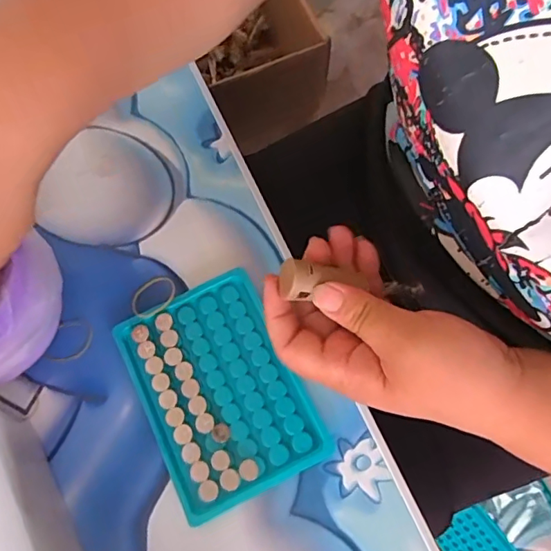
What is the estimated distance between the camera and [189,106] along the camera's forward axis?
15.38 inches

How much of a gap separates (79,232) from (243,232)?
0.12 meters

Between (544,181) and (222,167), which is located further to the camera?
(222,167)

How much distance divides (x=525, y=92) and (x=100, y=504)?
1.029 ft

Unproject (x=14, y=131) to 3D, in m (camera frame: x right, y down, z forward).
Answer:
(-0.115, -0.063, 0.225)

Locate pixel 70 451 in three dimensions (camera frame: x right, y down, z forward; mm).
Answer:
(-126, 108, 314)

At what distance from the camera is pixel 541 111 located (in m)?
0.21

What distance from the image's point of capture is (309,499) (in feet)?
0.98

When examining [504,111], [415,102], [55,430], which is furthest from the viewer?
[55,430]

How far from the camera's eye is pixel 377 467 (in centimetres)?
30.5

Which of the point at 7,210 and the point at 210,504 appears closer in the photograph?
the point at 7,210

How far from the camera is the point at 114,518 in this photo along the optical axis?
30.5 cm

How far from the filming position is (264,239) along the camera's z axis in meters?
0.36

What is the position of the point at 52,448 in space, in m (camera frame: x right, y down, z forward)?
(-0.137, 0.107, 0.316)

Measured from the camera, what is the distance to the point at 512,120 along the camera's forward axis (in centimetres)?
22.0

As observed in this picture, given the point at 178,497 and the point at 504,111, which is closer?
the point at 504,111

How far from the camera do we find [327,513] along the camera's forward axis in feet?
0.97

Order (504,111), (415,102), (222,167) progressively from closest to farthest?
(504,111)
(415,102)
(222,167)

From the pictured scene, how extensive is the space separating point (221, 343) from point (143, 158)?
15.7 cm

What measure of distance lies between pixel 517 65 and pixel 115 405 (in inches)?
11.21

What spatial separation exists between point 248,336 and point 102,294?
10.6 cm

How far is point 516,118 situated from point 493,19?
4.1cm

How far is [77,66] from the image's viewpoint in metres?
0.23
